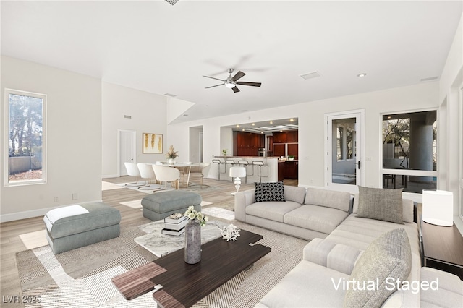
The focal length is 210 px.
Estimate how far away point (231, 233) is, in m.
2.289
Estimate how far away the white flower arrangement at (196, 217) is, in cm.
187.6
